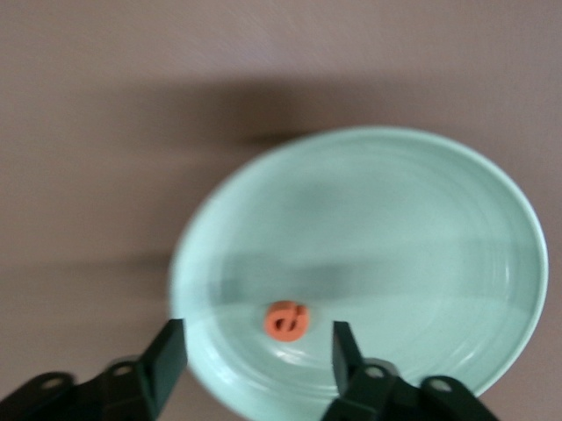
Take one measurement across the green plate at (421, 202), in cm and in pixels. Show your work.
Actual size ≈ 18.9 cm
Edges: (170, 299), (545, 242)
Apparent size = √((545 - 170)² + (299 - 242)²) = 379 px
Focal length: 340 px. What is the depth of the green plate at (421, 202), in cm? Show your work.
Depth = focal length × actual size / apparent size = 340 × 18.9 / 379 = 17.0 cm
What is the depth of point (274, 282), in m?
0.20
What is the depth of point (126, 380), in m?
0.11
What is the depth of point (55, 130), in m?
0.17
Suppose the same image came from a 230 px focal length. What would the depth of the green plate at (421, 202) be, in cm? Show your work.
Depth = focal length × actual size / apparent size = 230 × 18.9 / 379 = 11.5 cm
